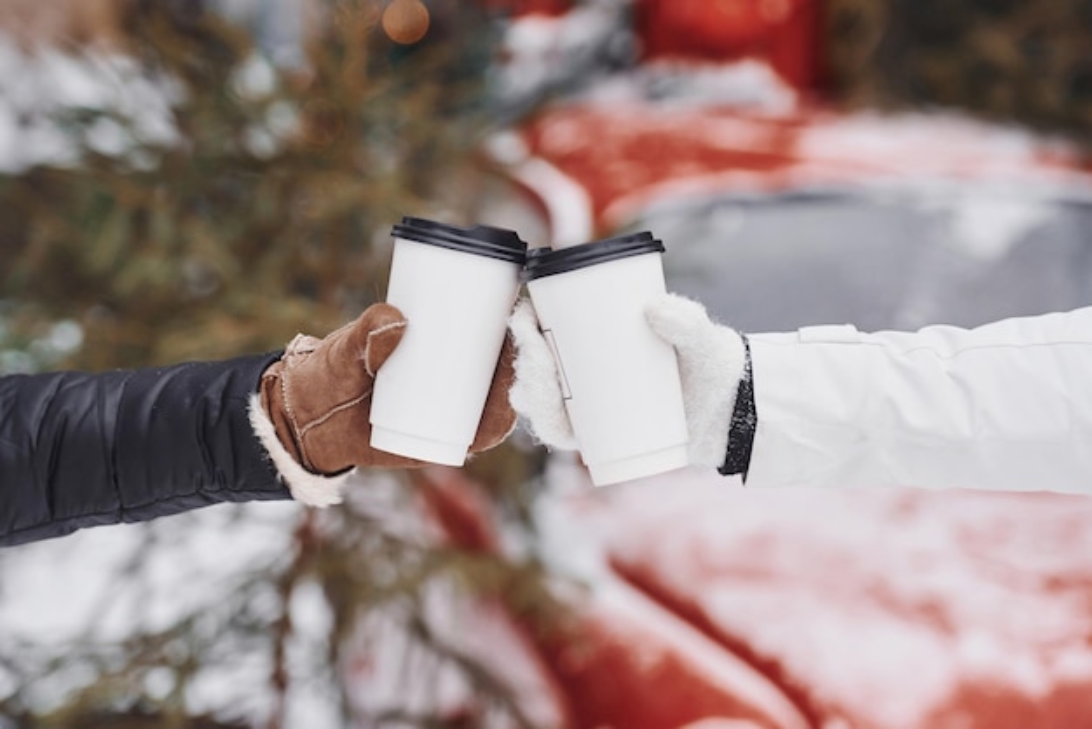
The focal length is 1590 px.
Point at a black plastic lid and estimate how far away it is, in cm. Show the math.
Position in the image: (586, 255)
Opposite edges: (524, 267), (660, 241)
Apparent size = sqrt((660 - 524)**2 + (267 - 241)**2) = 138 px
True size ~ 8.5 cm
Distance = focal length * true size / apparent size = 1590 * 8.5 / 138 = 97.9 cm
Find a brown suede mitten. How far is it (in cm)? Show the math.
Position in the image: (344, 396)
Opposite edges: (260, 398), (506, 391)
Apparent size = sqrt((506 - 260)**2 + (398 - 391)**2) = 246 px
True size ~ 16.1 cm
Distance = focal length * true size / apparent size = 1590 * 16.1 / 246 = 104.1 cm
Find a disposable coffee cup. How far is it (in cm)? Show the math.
Position in the image: (611, 354)
Opposite edges: (585, 243), (642, 476)
Apparent size = sqrt((642 - 585)**2 + (476 - 243)**2) = 240 px
True size ~ 14.9 cm
Distance = focal length * true size / apparent size = 1590 * 14.9 / 240 = 98.7 cm
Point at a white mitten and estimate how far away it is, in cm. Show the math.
Position in the image: (695, 370)
Opposite edges: (515, 370), (749, 388)
Apparent size = sqrt((749 - 515)**2 + (388 - 370)**2) = 235 px
True size ~ 14.8 cm
Distance = focal length * true size / apparent size = 1590 * 14.8 / 235 = 100.1 cm
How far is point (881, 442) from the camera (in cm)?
101.7
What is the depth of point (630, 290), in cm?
98.1
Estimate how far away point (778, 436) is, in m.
1.016
